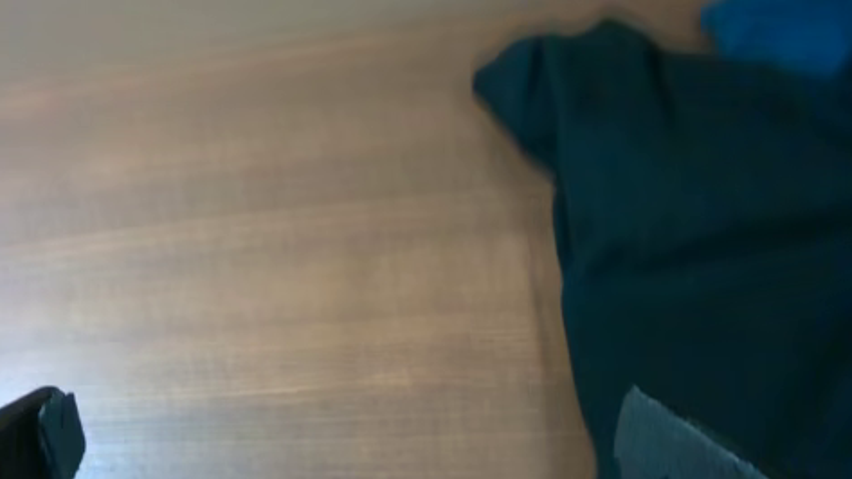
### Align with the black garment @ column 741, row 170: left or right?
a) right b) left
a

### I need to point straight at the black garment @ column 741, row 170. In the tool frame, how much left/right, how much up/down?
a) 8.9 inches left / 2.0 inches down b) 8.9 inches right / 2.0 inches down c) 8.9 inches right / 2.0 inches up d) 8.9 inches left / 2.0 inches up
b

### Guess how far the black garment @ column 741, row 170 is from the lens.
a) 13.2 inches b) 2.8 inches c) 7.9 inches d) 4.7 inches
a

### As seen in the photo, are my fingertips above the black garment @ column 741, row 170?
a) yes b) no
b

